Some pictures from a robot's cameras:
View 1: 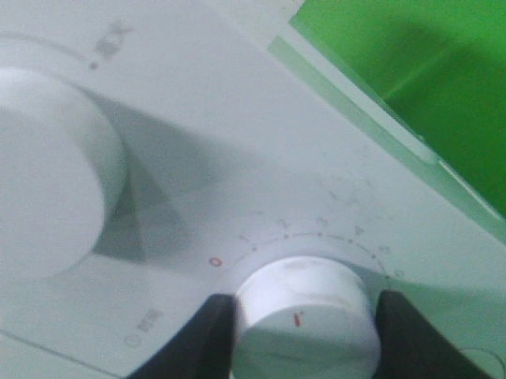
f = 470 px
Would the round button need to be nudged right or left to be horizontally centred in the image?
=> right
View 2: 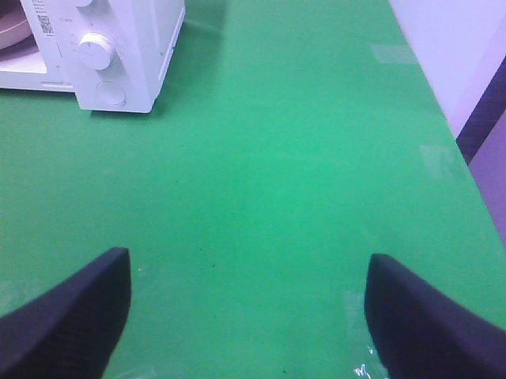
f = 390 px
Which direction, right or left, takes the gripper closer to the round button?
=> left
